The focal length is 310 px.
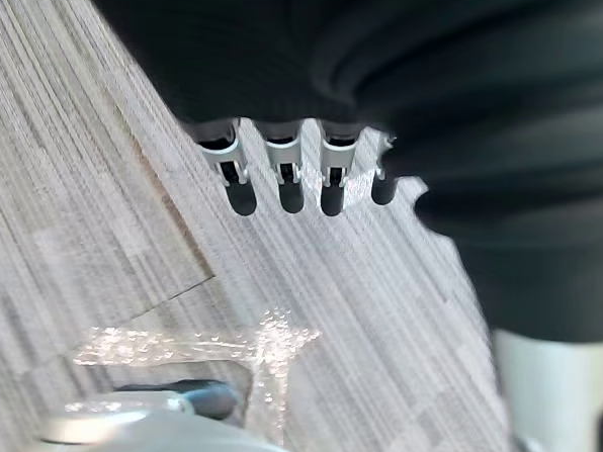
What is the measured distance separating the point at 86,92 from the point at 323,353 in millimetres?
630

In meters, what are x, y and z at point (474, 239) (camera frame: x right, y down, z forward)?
(0.041, 0.003, 0.070)

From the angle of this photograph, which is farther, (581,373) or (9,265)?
(9,265)

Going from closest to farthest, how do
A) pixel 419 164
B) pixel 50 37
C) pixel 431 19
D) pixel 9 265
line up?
pixel 431 19
pixel 419 164
pixel 9 265
pixel 50 37

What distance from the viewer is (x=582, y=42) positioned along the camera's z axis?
44 millimetres

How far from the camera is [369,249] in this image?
0.610 meters

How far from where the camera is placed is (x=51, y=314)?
1.554 feet

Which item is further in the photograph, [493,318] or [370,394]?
[370,394]

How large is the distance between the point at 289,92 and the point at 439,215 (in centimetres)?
5.0

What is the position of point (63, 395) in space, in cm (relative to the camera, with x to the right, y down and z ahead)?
(-34.5, 24.7, 44.9)

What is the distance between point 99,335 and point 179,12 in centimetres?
54.3

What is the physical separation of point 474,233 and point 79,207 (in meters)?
0.605

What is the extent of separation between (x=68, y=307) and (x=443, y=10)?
59.5 centimetres

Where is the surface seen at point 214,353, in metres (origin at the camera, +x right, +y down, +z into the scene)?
(-0.143, 0.212, 0.507)

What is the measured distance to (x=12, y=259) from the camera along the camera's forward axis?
1.586ft

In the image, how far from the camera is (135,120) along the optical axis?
22.59 inches

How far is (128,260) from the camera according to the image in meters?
0.513

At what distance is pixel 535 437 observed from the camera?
3.22 inches

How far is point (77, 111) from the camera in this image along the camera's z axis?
1.838ft

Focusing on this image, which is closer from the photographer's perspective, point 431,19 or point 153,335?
point 431,19

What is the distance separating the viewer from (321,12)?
0.189 feet

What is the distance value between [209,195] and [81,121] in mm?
249

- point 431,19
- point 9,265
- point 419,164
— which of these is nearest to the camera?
point 431,19
